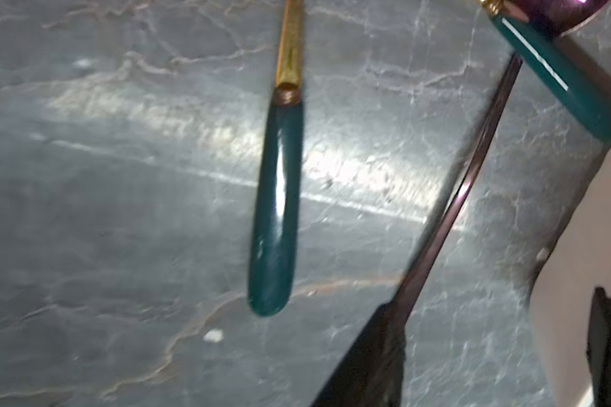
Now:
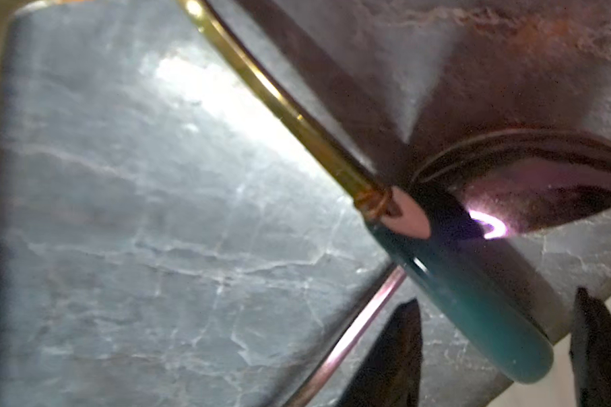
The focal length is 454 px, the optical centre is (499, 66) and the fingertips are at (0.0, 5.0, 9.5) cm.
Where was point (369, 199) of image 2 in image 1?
[492, 0]
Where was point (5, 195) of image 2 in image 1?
[304, 43]
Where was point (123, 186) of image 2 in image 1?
[358, 29]
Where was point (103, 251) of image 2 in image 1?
[349, 77]
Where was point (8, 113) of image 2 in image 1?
out of view
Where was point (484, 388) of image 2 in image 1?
[584, 176]
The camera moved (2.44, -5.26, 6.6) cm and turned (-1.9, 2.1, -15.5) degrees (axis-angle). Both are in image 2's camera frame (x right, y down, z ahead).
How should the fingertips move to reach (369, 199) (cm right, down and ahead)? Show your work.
Same point in image 1: (492, 0)
Lens distortion: small
With the camera's turn undone = (492, 0) rotated by (1.9, -2.1, 15.5) degrees = (496, -17)
Shift in y = -17 - 199 = -216 px
Pixels from centre = -17 - 66 = -83 px
Depth = (focal length · move down - pixels from centre · move ahead) / shift = (454 · (-5.26) - (-83) · 6.6) / (-216) = (-2388.04 - (-547.8)) / (-216) = -1840.24 / (-216) = 8.5 cm
Right of the camera ≈ -2.4 cm
Down from the camera ≈ 2.3 cm
From the fingertips = (right, down, depth) - fingertips = (-2.4, 2.3, 8.5) - (0.0, 5.0, 9.5) = (-2.4, -2.7, -1.0) cm
Would closing now pinch that exact spot? no
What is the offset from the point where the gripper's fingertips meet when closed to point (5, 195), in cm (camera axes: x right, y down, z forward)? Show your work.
Same point in image 1: (304, 43)
Lens distortion: small
With the camera's turn undone = (304, 43) rotated by (1.9, -2.1, 15.5) degrees = (299, -27)
Shift in x = 299 - 5 = 294 px
Pixels from centre = 299 - 499 = -200 px
Depth = (focal length · move right - pixels from centre · move ahead) / shift = (454 · 2.44 - (-200) · 6.6) / 294 = (1107.76 - (-1320)) / 294 = 2427.76 / 294 = 8.3 cm
Right of the camera ≈ -9.0 cm
Down from the camera ≈ 2.2 cm
From the fingertips = (right, down, depth) - fingertips = (-9.0, 2.2, 8.3) - (0.0, 5.0, 9.5) = (-9.0, -2.8, -1.2) cm
Would closing now pinch that exact spot? no
